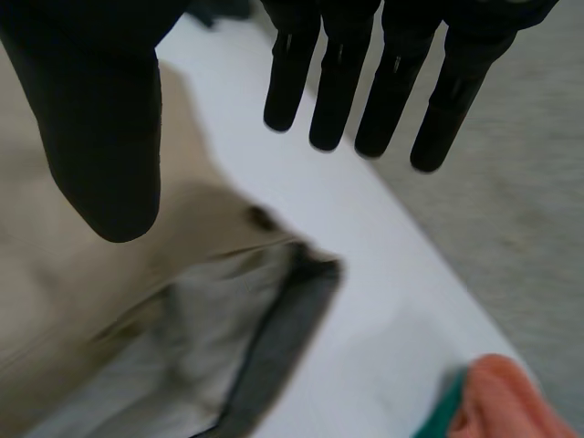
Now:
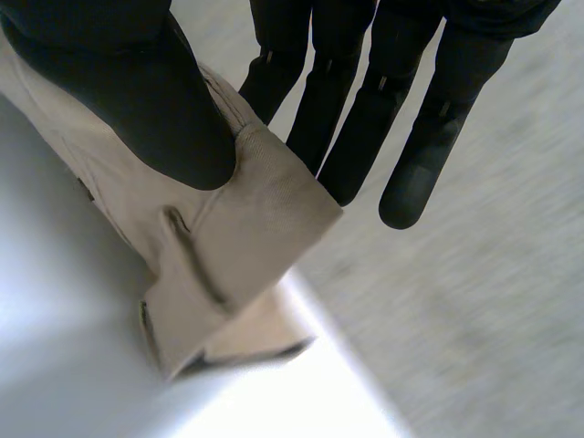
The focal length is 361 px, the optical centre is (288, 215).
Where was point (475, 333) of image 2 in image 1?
[549, 205]
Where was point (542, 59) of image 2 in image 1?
out of view
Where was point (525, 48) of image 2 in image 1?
out of view
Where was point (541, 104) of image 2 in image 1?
out of view
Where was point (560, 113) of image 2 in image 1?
out of view
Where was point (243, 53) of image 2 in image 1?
out of view
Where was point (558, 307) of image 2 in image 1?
out of view
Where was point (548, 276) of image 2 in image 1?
out of view
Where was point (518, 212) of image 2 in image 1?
out of view
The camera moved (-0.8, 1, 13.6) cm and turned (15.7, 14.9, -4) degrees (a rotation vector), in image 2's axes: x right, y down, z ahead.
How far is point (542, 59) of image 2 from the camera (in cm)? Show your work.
In image 1: out of view, so can't triangulate
Depth ≈ 48.7 cm
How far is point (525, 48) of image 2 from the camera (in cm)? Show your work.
In image 1: out of view, so can't triangulate
Depth ≈ 49.4 cm
